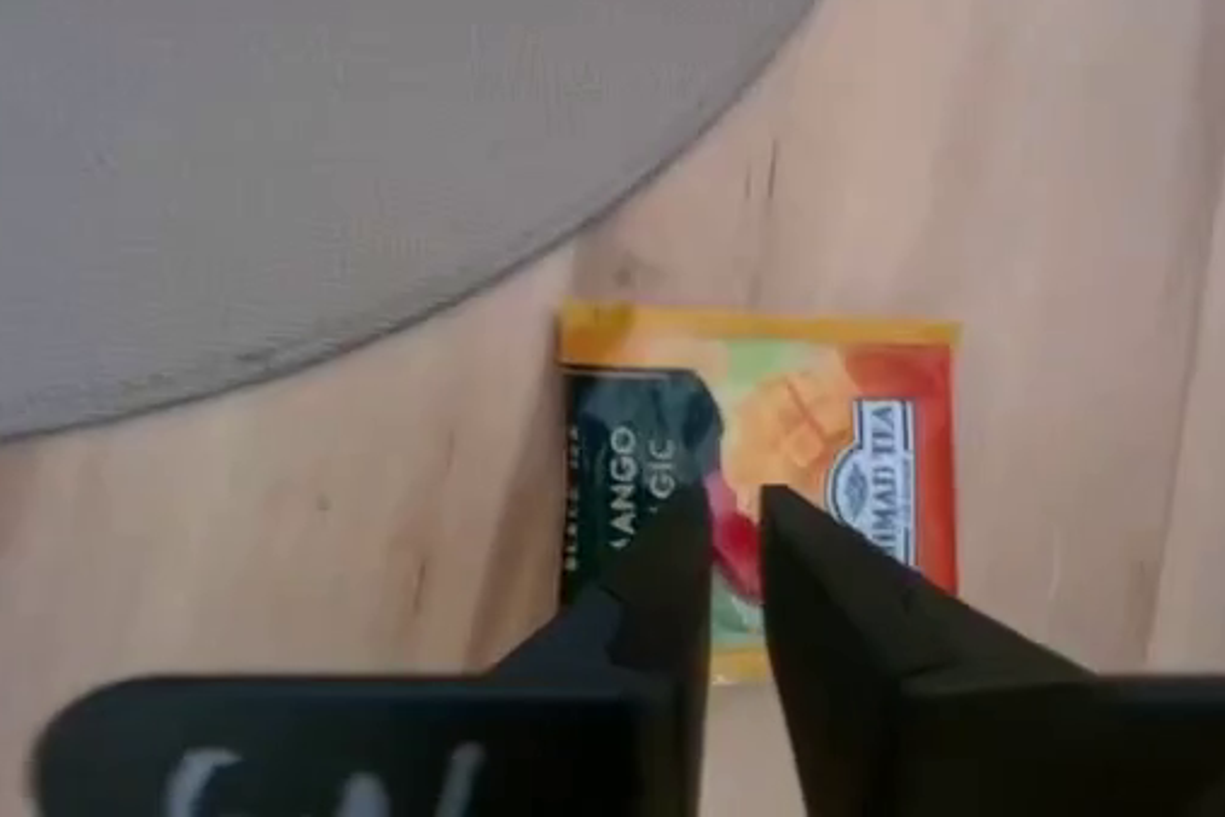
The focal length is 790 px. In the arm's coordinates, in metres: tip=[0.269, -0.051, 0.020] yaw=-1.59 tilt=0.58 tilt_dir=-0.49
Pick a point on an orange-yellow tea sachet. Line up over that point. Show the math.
Orange-yellow tea sachet: pixel (733, 402)
Going straight down, the gripper lands at: (679, 523)
Gap right in the image: about 0.009 m
Gap up in the image: about 0.020 m
Image right, in the arm's axes = (cos(yaw), sin(yaw)) = (cos(-1.59), sin(-1.59)) = (-0.019, -1.000)
Image up, in the arm's axes = (-sin(yaw), cos(yaw)) = (1.000, -0.019)
Move = gap right * image right + gap up * image up = 0.009 * (-0.019, -1.000) + 0.020 * (1.000, -0.019) = (0.020, -0.009) m
Target = tip + move = (0.269, -0.051) + (0.020, -0.009) = (0.289, -0.060) m
Length of the move = sqrt(0.020^2 + (-0.009)^2) = 0.022 m
Lined up before the move (within 0.02 m)? 0.022 >= 0.02, so no
